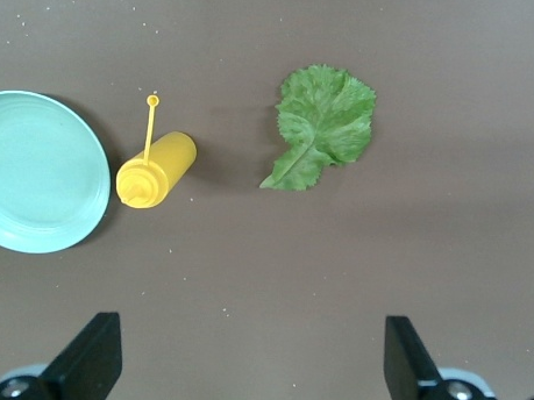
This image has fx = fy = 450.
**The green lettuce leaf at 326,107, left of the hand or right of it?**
right

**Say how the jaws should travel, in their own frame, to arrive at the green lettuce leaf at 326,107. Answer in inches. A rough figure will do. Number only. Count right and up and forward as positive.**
(2, 3, 15)

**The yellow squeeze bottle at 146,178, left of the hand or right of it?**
left

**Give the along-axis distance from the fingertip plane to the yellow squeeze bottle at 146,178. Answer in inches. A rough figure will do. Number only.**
9

